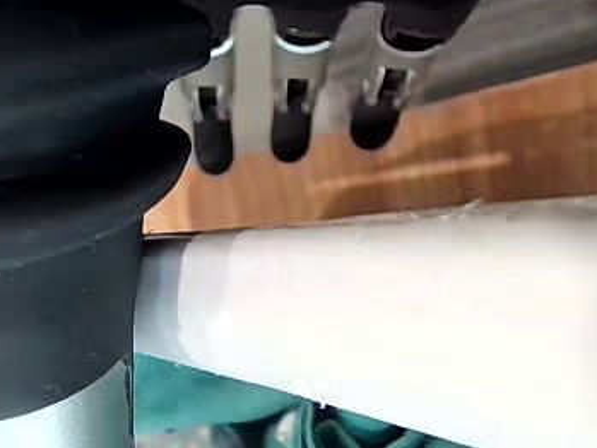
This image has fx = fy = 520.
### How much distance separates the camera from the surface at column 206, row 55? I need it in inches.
Approx. 2.4 in.

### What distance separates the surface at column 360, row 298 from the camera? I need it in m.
Approx. 0.072 m.

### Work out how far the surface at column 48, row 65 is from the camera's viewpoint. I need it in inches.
Approx. 1.7 in.

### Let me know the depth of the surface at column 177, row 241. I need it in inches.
Approx. 4.0 in.

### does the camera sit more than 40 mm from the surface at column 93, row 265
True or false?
True.

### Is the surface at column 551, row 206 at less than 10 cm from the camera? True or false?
True.

